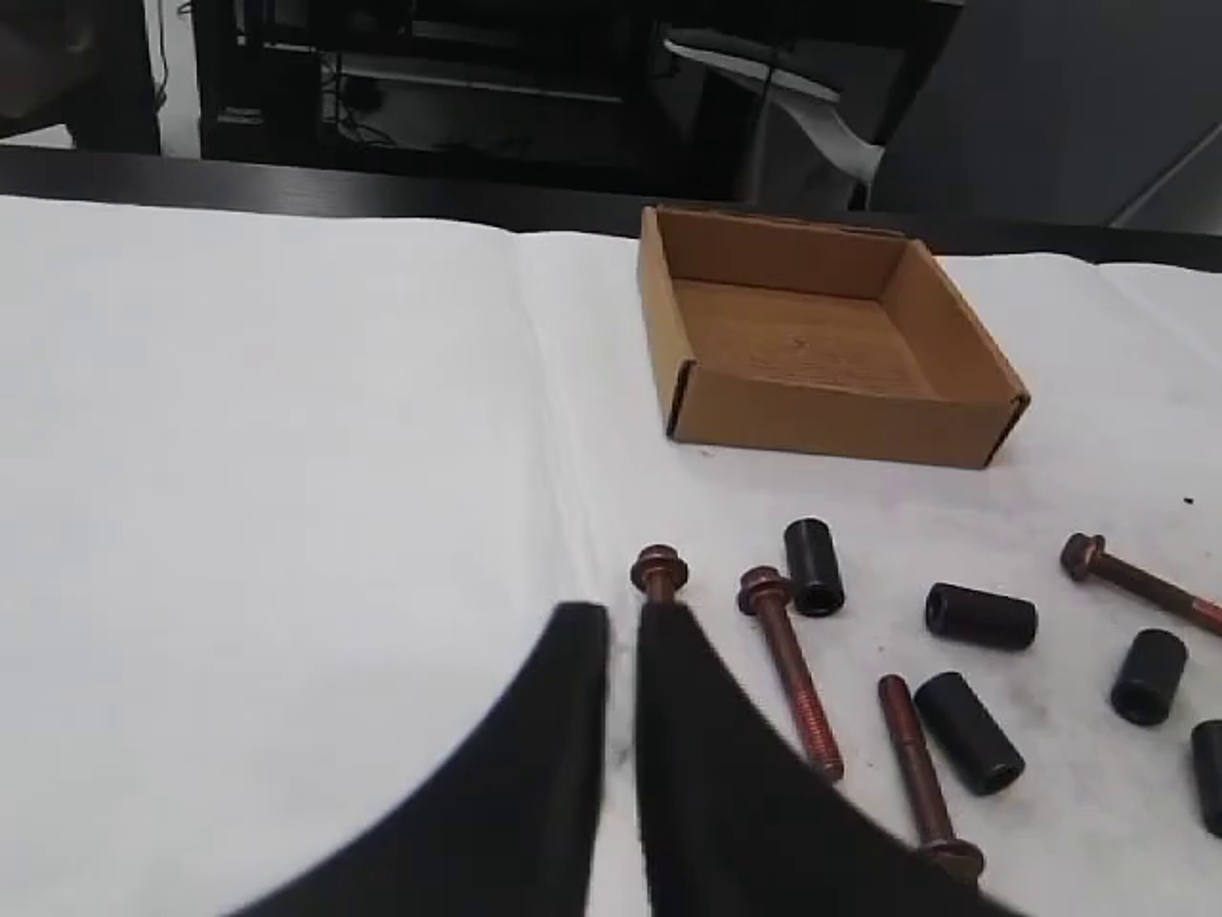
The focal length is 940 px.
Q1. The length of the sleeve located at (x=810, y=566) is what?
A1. 3.6 cm.

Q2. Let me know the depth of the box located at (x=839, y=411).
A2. 39.3 cm.

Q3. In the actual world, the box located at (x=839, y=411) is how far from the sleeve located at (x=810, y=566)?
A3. 8.8 cm.

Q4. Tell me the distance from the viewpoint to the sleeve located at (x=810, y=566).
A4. 32.9 cm.

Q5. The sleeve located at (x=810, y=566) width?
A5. 1.7 cm.

